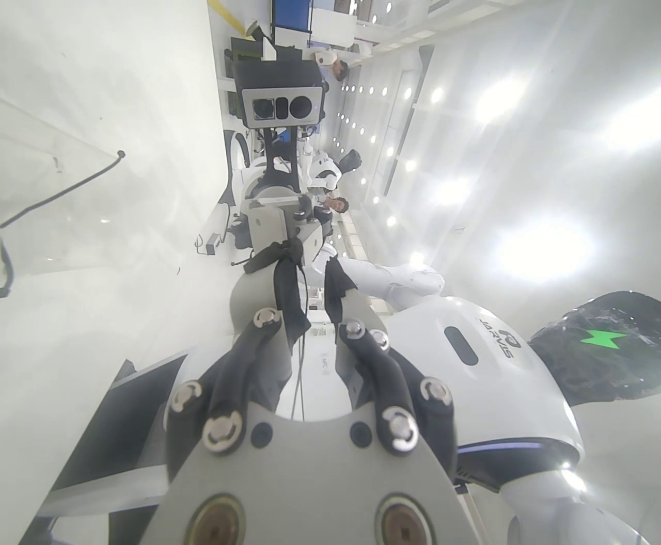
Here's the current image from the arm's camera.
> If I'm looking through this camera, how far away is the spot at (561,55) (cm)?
Roughly 300.2 cm from the viewpoint.
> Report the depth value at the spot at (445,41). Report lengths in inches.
Maybe 170.5 in.
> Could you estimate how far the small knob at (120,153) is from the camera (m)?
Maybe 0.258 m.
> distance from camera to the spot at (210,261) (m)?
I'd estimate 2.379 m.
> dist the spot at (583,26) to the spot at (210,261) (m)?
It's about 5.238 m.
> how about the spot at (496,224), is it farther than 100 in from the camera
Yes.
